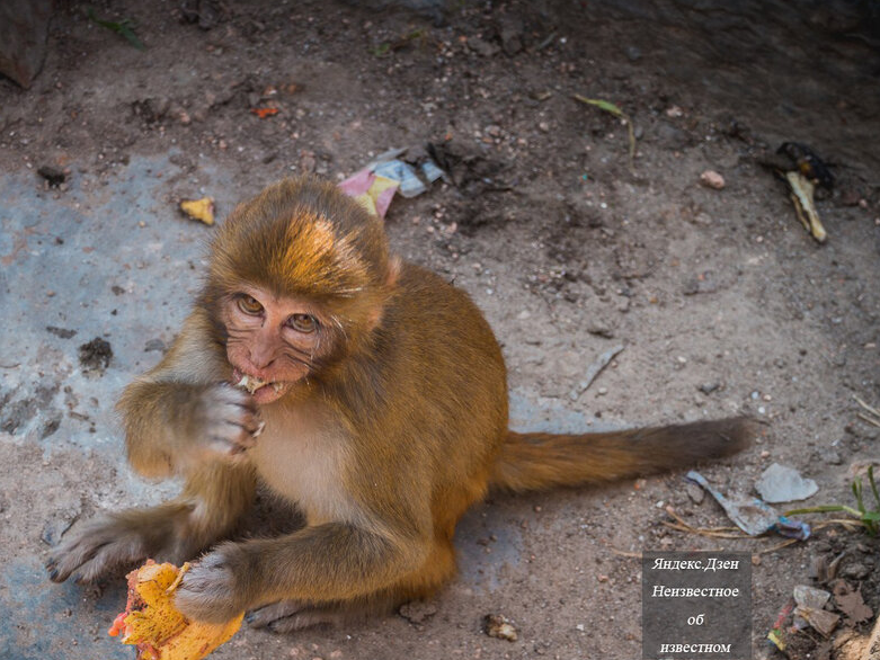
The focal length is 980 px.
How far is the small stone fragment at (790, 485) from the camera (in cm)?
427.0
